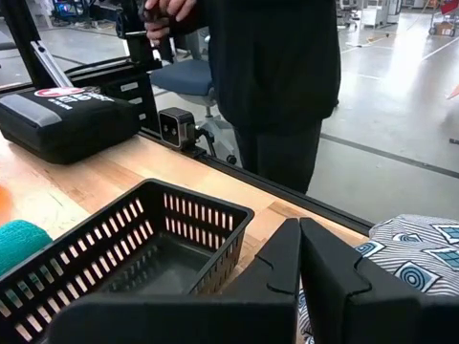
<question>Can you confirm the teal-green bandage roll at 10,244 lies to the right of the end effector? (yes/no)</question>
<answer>No.</answer>
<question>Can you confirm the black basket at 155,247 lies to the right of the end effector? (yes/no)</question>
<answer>No.</answer>
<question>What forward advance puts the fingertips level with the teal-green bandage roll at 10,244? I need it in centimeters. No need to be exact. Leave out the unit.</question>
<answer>10</answer>
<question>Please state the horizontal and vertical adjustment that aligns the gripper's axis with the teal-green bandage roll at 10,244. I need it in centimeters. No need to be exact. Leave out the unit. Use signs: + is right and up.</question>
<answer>(-21, -7)</answer>
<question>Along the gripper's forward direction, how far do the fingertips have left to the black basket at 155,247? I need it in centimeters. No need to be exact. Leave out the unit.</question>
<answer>14</answer>
